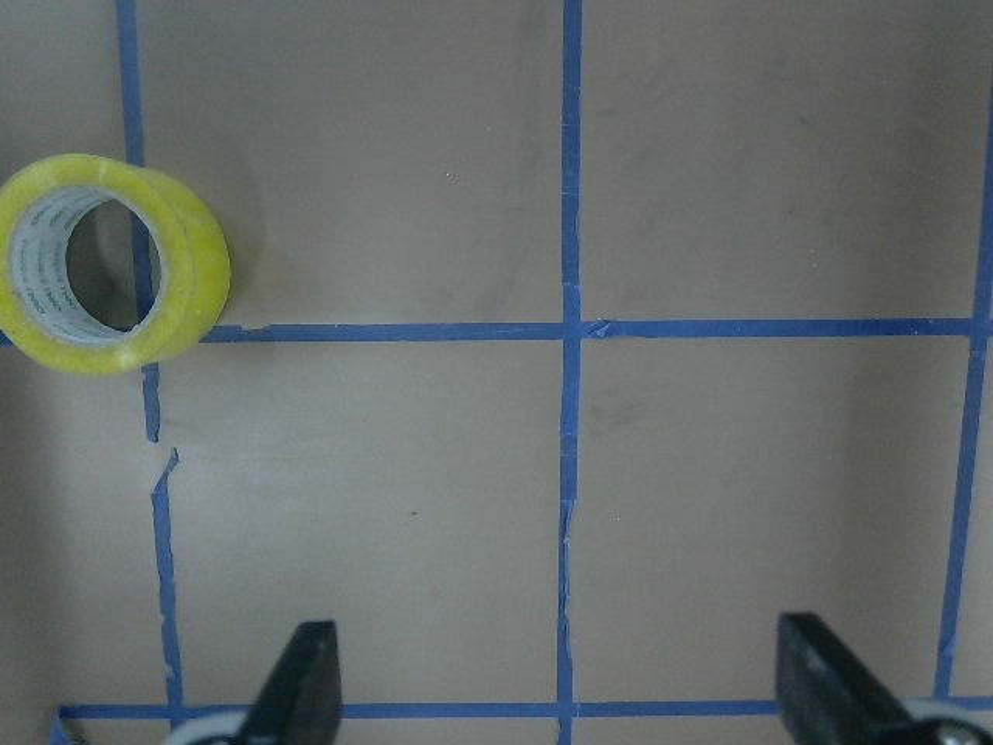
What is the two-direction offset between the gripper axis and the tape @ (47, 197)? left 241 millimeters / up 123 millimeters
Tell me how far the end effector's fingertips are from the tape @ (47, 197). about 347 millimeters
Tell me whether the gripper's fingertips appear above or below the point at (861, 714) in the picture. above
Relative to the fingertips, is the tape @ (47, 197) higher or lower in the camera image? higher
